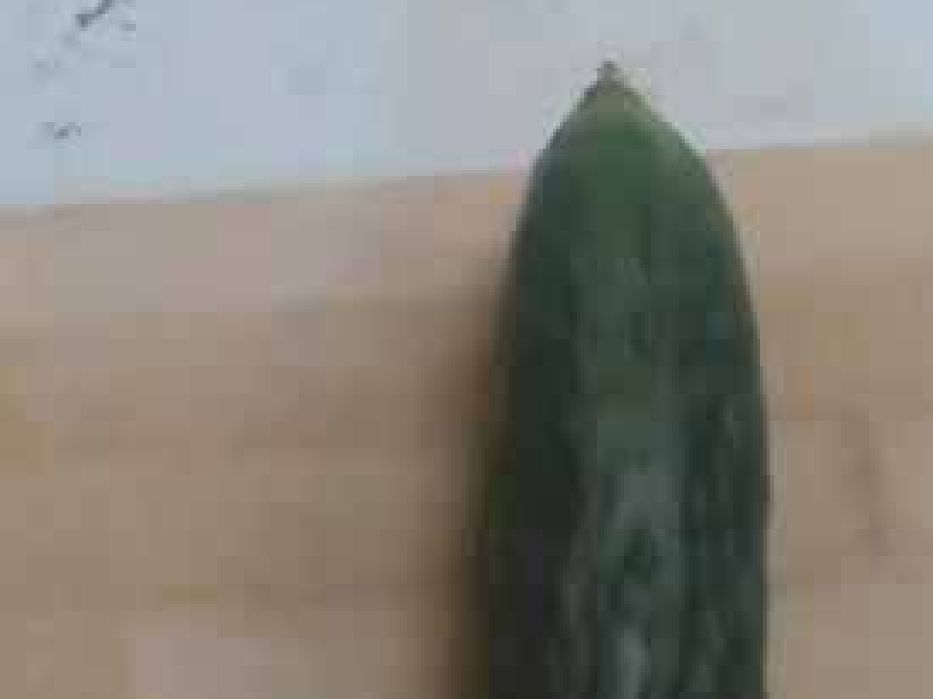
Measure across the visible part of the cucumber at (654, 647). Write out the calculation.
Physical span: about 3.8 cm
Endpoints: (473, 627), (763, 659)
Span in the image = sqrt((763 - 473)^2 + (659 - 627)^2) = 292 px
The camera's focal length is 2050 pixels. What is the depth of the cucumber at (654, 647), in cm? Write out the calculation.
Distance = focal length * physical span / span in the image = 2050 * 3.8 / 292 = 26.7 cm
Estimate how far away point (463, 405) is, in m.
0.31
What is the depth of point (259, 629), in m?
0.31
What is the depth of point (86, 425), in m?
0.33
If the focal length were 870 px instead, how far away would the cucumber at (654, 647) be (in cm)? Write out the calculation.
Distance = focal length * physical span / span in the image = 870 * 3.8 / 292 = 11.3 cm
